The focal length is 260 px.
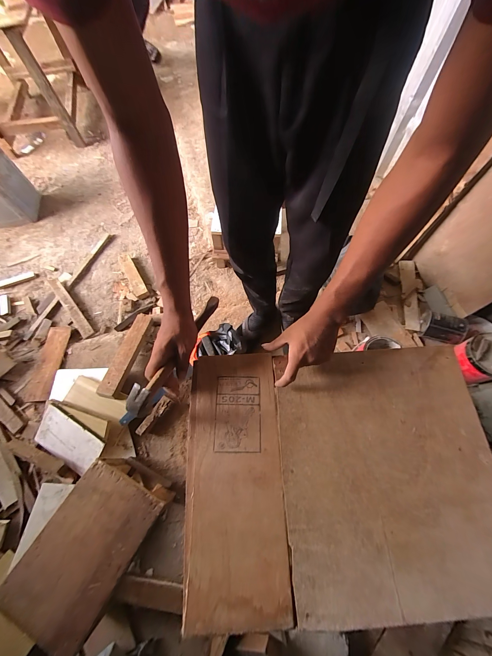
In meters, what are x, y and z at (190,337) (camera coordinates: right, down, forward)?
(-0.090, 0.016, 0.420)

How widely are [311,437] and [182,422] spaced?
0.628m

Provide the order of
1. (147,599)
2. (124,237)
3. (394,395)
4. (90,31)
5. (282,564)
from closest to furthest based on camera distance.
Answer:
1. (90,31)
2. (282,564)
3. (394,395)
4. (147,599)
5. (124,237)

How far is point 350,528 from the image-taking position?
0.386 meters

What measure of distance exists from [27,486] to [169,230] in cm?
101.6

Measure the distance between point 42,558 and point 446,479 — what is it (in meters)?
0.861

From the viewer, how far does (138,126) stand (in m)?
0.312

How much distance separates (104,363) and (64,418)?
23.8cm

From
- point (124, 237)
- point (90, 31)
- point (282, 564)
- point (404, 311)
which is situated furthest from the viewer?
point (124, 237)

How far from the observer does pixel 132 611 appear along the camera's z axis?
73.0cm

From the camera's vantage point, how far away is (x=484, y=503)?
39.4cm

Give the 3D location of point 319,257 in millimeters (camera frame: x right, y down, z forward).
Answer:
(169, -161, 595)

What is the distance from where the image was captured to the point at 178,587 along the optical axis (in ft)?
2.558

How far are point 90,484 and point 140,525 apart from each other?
0.165 m

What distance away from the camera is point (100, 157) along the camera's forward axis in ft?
5.490

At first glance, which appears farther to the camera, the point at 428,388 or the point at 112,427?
the point at 112,427

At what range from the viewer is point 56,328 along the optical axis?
111.0 cm

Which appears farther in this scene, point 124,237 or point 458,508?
point 124,237

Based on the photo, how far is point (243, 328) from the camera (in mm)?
1053

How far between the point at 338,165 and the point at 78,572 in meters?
1.013

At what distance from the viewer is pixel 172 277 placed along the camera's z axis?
0.402 meters

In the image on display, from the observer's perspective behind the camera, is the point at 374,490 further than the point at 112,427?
No

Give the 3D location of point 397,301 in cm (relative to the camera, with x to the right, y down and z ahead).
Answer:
(64.5, -11.3, 109.8)
